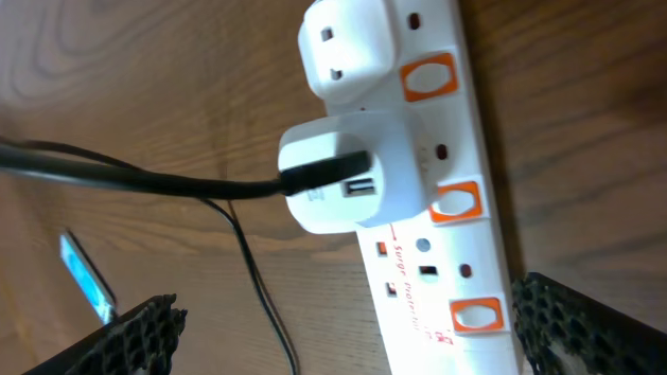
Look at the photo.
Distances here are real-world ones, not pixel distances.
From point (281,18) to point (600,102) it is 168 millimeters.
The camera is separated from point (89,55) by 348 millimeters.
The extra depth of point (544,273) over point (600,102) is 26 millimeters.
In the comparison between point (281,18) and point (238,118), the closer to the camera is point (281,18).
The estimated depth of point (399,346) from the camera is 185 millimeters.
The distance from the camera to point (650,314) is 141 millimeters.
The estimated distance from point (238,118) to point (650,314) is 248 millimeters.
